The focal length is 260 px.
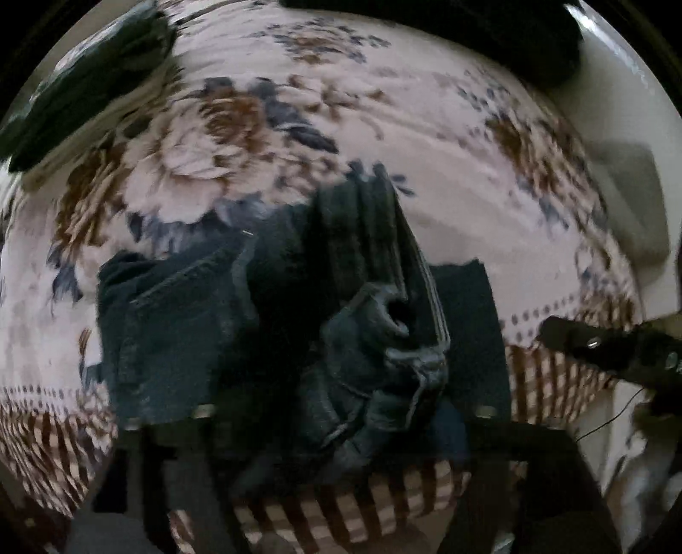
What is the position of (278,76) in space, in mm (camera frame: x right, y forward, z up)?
(-72, 217, 240)

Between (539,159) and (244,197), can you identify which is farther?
(539,159)

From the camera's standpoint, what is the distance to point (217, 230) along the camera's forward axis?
0.589 feet

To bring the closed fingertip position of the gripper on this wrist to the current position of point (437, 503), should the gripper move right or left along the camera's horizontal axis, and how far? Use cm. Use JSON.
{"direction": "right", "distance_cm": 7.8}

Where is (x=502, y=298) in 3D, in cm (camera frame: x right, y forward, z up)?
(13.9, 19.7, -0.8)

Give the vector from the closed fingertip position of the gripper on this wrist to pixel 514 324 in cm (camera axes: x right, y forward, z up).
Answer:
(15.2, 6.4, 0.4)

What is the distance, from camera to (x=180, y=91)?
0.669 feet

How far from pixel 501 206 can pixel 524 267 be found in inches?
2.49

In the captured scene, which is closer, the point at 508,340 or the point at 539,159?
the point at 508,340

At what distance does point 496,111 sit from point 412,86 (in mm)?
126

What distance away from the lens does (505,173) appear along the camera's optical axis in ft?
0.734

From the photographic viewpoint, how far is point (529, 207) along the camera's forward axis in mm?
220

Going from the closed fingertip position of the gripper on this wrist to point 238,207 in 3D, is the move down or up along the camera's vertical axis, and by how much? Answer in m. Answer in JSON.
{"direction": "up", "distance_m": 0.098}

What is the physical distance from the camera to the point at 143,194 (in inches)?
6.94

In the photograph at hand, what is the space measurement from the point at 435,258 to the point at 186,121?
279mm

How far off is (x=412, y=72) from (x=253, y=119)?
0.218 metres

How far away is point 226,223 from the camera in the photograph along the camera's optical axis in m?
0.182

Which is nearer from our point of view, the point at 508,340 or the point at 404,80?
the point at 508,340

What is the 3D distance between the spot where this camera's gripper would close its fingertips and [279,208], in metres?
0.121

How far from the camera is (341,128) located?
0.207 meters

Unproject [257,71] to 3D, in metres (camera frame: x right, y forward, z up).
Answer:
(-0.101, 0.218, 0.257)

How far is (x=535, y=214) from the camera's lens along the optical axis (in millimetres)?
219

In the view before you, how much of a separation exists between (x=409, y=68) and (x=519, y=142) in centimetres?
17.3

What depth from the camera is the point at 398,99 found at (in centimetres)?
22.5

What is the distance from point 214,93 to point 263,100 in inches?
2.63
